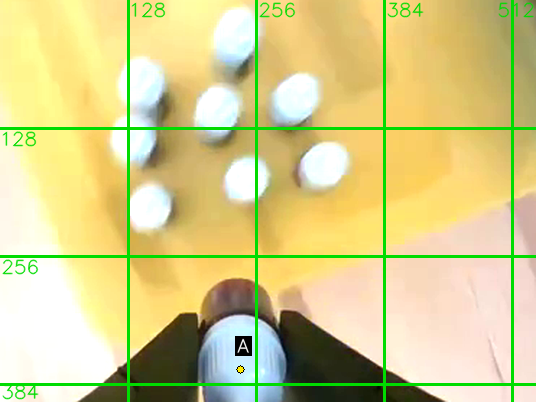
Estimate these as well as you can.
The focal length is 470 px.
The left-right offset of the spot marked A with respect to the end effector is 0.003 metres to the left.
